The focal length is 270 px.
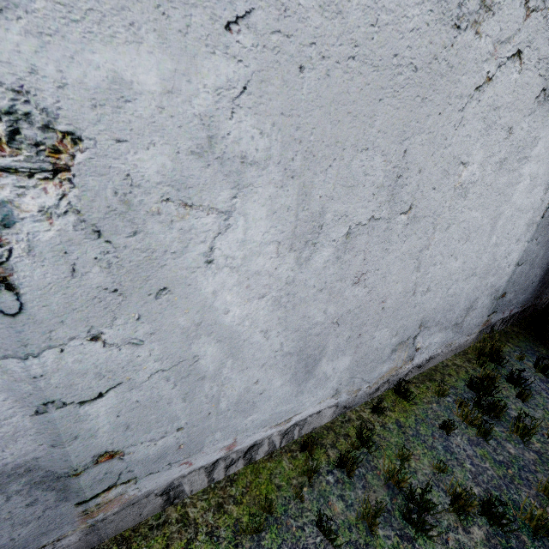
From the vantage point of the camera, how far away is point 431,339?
17.5ft

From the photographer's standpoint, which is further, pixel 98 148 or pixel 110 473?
pixel 110 473

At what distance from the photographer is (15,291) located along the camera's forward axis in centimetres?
164

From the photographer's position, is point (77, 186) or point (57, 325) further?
point (57, 325)

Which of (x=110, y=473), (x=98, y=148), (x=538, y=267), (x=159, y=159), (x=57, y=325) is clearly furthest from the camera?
(x=538, y=267)

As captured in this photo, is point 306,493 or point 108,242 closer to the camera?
point 108,242

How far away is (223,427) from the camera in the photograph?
3.25 metres

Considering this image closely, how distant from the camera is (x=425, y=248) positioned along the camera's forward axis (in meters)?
3.77

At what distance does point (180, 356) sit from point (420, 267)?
11.1 feet

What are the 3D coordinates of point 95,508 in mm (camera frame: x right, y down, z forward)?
(-1807, 2362, 2773)

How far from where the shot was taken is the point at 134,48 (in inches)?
56.6

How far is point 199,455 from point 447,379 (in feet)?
17.0

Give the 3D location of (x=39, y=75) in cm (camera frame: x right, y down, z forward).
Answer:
(-113, -95, 131)

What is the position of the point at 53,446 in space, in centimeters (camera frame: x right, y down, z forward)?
(-179, 140, 223)

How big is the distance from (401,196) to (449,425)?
4056 millimetres

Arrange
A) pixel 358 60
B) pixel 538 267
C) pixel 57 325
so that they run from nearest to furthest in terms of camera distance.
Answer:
pixel 57 325 < pixel 358 60 < pixel 538 267

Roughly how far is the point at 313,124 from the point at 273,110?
37cm

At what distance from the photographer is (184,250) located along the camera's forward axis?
2.05m

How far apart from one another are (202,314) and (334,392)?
288cm

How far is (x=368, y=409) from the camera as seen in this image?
16.2 feet

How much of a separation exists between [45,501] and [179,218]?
280 centimetres

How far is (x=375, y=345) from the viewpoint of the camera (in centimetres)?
427

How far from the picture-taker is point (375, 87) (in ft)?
7.43
